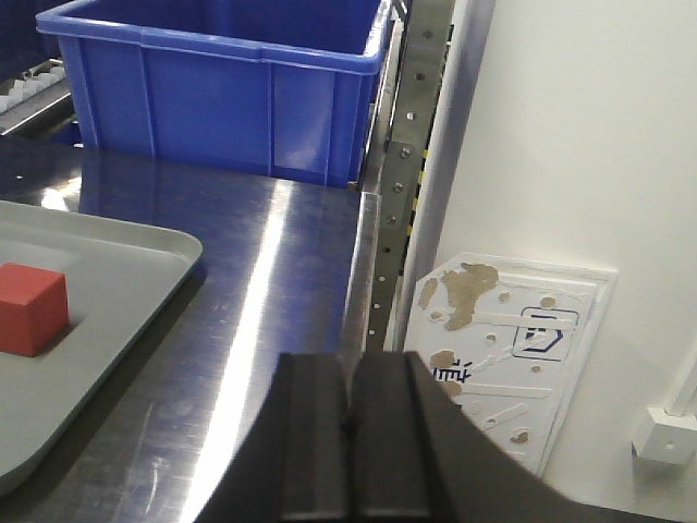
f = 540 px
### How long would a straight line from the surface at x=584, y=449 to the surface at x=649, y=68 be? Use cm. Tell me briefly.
The straight-line distance between the surface at x=584, y=449 and the surface at x=649, y=68 is 67.9 cm.

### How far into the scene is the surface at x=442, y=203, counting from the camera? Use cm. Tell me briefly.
Looking through the camera, the surface at x=442, y=203 is about 87.9 cm away.

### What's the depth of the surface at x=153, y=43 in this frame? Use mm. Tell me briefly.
The surface at x=153, y=43 sits 534 mm from the camera.

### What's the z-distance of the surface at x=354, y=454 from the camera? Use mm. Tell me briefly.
The surface at x=354, y=454 sits 83 mm from the camera.

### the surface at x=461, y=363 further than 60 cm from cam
Yes

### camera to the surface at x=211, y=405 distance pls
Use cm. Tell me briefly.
The camera is separated from the surface at x=211, y=405 by 29.0 cm.

